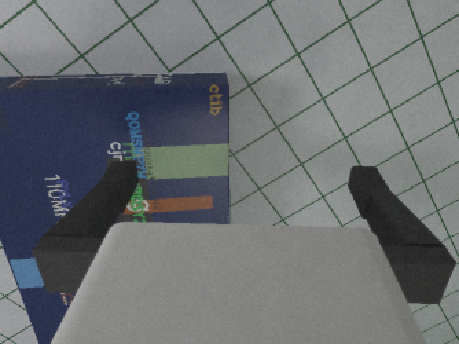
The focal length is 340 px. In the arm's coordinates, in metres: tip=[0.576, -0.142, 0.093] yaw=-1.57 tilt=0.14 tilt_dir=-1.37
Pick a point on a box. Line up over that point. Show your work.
Box: at (73, 143)
Spot straight below the gripper: (230, 121)
Error right in the picture ≈ -0.072 m
Error up in the picture ≈ 0.002 m
Picture right, in the arm's axes = (cos(yaw), sin(yaw)) = (cos(-1.57), sin(-1.57)) = (0.001, -1.000)
Picture up, in the arm's axes = (-sin(yaw), cos(yaw)) = (1.000, 0.001)
Move = error right × picture right + error up × picture up = -0.072 × (0.001, -1.000) + 0.002 × (1.000, 0.001) = (0.002, 0.072) m
Target = tip + move = (0.576, -0.142) + (0.002, 0.072) = (0.578, -0.070) m
Distance to move = √(0.002² + 0.072²) = 0.072 m
Lined up before moving (within 0.02 m)? 0.072 ≥ 0.02, so no
